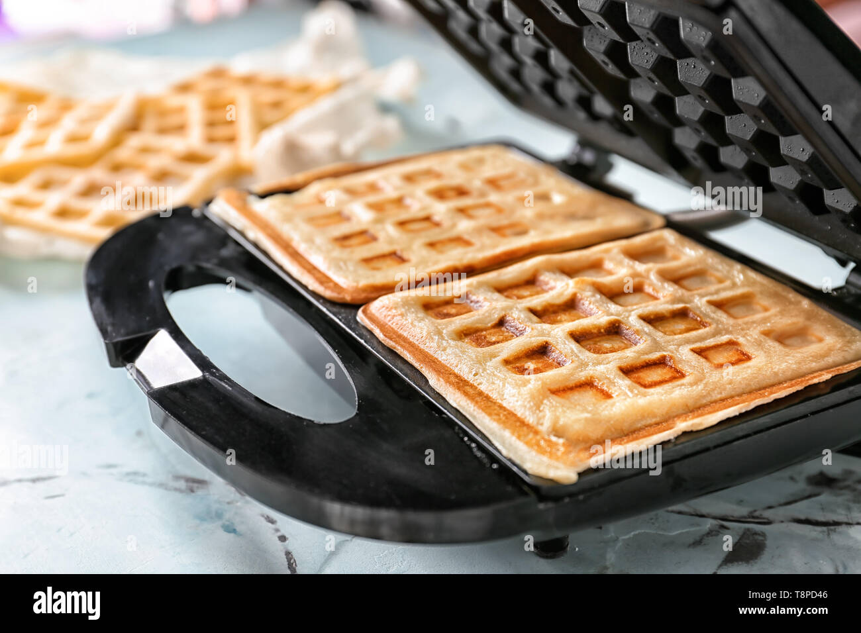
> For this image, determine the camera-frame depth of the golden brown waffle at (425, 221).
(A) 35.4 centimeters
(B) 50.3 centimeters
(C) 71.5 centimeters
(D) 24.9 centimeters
B
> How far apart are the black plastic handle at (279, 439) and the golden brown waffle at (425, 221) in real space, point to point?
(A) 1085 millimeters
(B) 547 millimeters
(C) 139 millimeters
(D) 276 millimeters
C
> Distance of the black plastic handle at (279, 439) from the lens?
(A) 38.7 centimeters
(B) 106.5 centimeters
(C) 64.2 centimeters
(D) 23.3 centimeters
A
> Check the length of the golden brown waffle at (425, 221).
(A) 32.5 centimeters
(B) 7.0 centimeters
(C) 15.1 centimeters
C
